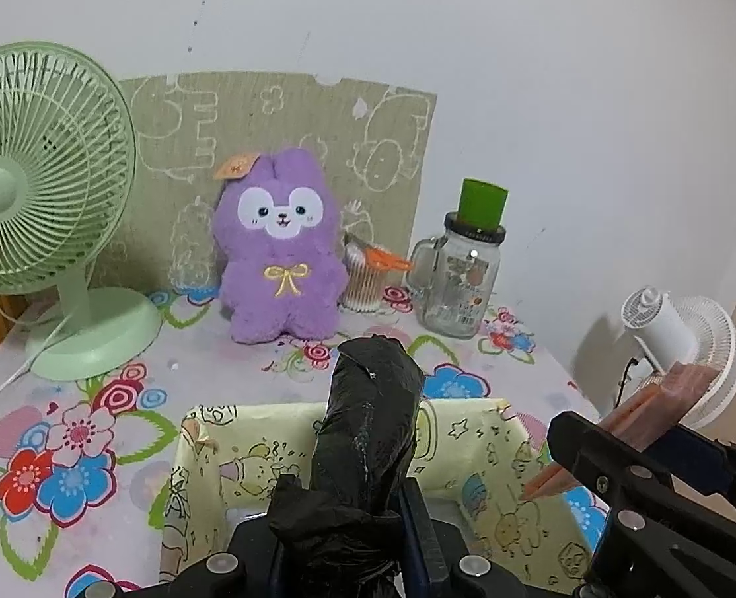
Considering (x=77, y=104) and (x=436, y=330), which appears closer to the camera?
(x=77, y=104)

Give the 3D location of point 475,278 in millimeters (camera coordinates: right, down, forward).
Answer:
(122, -26, 455)

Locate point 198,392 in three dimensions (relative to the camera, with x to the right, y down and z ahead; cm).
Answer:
(-15.5, 8.2, 34.2)

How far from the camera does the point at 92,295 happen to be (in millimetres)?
426

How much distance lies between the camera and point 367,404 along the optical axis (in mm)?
101

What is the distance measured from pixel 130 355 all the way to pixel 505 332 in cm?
45.9

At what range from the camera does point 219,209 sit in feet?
1.38

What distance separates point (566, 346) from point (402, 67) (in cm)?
61.0

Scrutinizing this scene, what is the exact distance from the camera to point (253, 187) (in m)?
0.42

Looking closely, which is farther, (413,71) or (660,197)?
(660,197)

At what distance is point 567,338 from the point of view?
0.76 meters

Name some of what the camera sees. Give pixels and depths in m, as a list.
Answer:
- cotton-swab pot (365, 277): 0.490 m
- purple plush bunny (283, 251): 0.406 m
- pink packet (649, 410): 0.110 m
- pale yellow cartoon-print fabric basket (478, 449): 0.249 m
- black plastic bag roll (362, 469): 0.087 m
- green desk fan (22, 185): 0.204 m

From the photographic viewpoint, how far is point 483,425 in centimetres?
24.4

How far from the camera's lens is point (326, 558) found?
73mm

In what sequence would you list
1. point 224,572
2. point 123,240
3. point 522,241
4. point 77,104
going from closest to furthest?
1. point 224,572
2. point 77,104
3. point 123,240
4. point 522,241

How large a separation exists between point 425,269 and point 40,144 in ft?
1.38

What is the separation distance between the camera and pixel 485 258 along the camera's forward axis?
44.9cm

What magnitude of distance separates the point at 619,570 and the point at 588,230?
2.297 ft
